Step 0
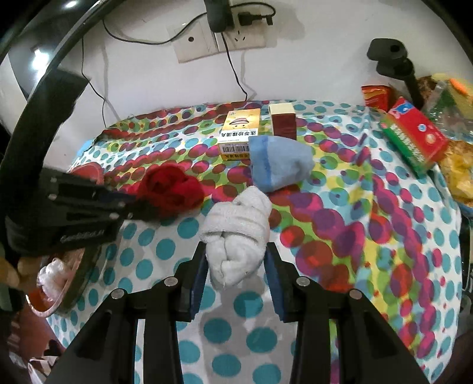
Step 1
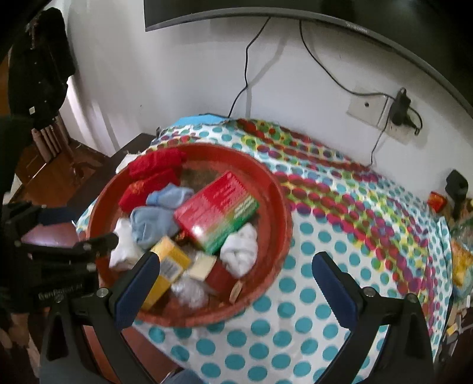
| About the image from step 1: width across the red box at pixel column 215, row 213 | 7 centimetres |
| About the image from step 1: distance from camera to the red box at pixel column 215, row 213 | 24 centimetres |
